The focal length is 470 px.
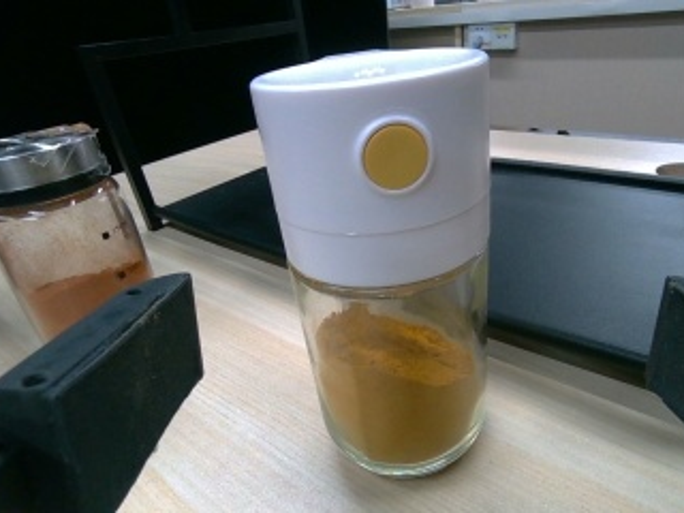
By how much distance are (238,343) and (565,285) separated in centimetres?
16.7

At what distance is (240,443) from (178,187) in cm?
36.1

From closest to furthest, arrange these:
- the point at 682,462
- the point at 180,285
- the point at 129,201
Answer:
1. the point at 180,285
2. the point at 682,462
3. the point at 129,201

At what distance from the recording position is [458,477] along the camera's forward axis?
154mm

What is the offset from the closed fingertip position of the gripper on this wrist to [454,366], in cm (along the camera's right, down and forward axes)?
(1.3, 2.4, 1.4)

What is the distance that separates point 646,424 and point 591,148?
0.350m

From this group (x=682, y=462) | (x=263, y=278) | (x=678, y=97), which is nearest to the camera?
(x=682, y=462)

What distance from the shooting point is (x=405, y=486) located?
155 millimetres

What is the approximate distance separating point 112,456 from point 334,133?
0.064 meters

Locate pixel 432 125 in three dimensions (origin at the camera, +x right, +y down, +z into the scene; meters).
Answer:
(0.017, -0.025, 0.088)

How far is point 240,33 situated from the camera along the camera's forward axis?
0.366 m

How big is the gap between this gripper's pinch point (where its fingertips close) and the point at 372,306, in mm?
11

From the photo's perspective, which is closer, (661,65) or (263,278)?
(263,278)

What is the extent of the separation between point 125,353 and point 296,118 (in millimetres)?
52

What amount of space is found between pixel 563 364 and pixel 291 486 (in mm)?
120

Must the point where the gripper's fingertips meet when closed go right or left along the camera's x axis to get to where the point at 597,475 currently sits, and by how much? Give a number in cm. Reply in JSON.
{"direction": "right", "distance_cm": 6.8}

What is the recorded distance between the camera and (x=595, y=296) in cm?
21.1

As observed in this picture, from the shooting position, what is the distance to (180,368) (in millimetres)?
85

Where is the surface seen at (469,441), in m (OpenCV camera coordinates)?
(0.042, 0.061, 0.149)

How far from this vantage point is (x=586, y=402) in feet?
0.570

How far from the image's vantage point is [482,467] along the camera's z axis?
6.17 inches

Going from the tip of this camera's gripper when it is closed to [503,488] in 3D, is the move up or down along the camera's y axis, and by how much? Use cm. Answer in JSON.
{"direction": "down", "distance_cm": 7.1}

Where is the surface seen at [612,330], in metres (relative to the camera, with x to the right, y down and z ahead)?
(0.114, 0.031, 0.188)

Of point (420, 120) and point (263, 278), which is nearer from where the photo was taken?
point (420, 120)

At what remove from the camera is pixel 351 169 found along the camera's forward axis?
0.093m

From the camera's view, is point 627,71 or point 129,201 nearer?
point 129,201

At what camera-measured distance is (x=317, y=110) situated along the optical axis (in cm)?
8.8
